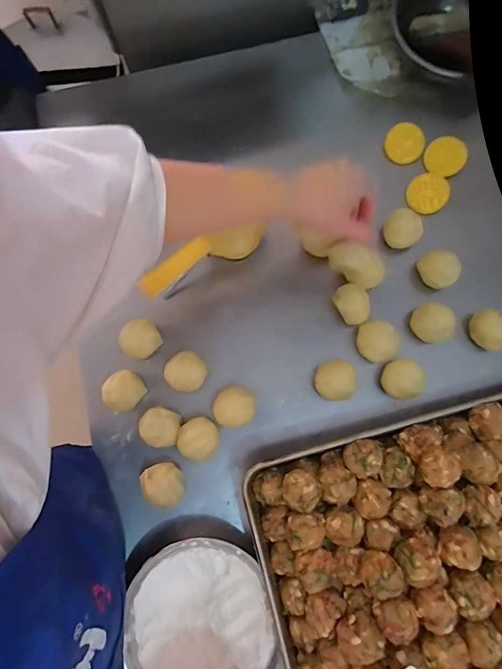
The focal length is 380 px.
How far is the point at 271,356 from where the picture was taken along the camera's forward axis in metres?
0.577

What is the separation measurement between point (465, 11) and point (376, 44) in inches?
5.57

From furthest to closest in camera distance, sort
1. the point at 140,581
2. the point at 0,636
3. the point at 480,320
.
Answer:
the point at 480,320, the point at 140,581, the point at 0,636

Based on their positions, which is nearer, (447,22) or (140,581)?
(140,581)

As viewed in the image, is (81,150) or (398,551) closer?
(81,150)

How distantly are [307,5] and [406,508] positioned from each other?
2.632ft

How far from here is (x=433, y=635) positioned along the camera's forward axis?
0.403 m

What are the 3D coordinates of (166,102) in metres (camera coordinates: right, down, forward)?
(-0.165, -0.455, 0.742)

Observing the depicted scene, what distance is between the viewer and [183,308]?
59.4 cm

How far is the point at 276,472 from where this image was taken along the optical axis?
47.1 centimetres

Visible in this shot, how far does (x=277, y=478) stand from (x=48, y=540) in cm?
26.3

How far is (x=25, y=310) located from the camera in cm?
24.4

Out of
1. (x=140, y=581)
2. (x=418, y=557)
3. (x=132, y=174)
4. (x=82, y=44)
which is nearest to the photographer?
(x=132, y=174)

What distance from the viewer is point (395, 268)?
0.600 meters

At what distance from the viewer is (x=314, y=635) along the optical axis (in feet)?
1.406

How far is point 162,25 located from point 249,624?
87.3 cm

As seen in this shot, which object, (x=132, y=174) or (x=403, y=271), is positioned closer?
(x=132, y=174)

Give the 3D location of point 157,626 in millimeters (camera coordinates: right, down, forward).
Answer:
(-115, 358, 466)

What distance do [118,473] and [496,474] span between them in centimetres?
46.8

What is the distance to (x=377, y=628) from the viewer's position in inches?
15.91

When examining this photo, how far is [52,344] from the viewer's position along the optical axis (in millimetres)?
278

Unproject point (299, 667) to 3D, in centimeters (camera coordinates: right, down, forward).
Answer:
(5.6, 38.2, 43.5)

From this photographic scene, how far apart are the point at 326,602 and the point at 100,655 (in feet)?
0.761
